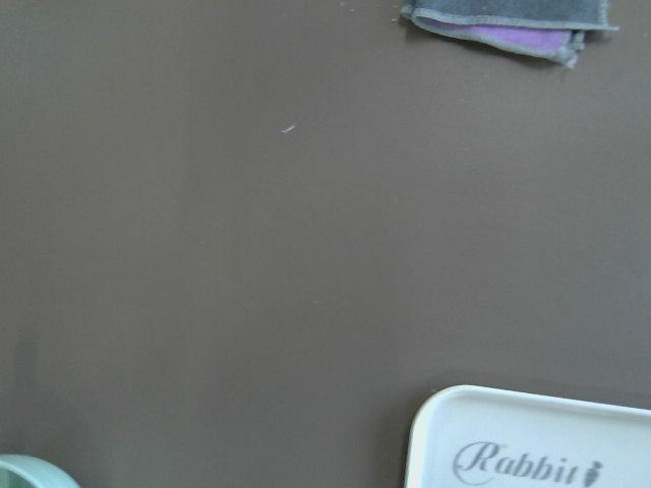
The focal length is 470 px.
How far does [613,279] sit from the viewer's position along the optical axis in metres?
0.298

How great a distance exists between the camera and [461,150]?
32.1cm

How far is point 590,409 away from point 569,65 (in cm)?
22.2

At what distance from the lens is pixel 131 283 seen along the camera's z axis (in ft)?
1.133

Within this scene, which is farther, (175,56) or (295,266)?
(175,56)

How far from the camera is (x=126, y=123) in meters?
0.359

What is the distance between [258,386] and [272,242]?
100 mm

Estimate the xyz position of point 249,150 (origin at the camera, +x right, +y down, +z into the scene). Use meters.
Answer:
(-0.056, -0.067, 0.342)

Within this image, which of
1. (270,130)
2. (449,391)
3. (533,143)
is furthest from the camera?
(270,130)

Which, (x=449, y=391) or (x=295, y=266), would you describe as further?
(x=295, y=266)

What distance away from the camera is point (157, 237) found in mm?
346

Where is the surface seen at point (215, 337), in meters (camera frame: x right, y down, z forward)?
(-0.079, 0.067, 0.332)

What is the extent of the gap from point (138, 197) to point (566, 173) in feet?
0.987

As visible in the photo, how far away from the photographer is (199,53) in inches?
14.02

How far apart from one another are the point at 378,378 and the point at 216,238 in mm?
150

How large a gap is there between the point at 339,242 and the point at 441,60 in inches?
5.76

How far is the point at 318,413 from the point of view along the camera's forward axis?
0.316 m

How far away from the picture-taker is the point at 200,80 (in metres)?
0.354

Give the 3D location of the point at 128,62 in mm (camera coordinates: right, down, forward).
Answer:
(-154, -140, 364)

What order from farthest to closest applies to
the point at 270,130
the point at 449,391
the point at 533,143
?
the point at 270,130 > the point at 533,143 > the point at 449,391

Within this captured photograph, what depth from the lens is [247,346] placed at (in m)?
0.328

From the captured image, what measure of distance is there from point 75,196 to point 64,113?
0.224ft

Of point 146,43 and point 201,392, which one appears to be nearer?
point 201,392
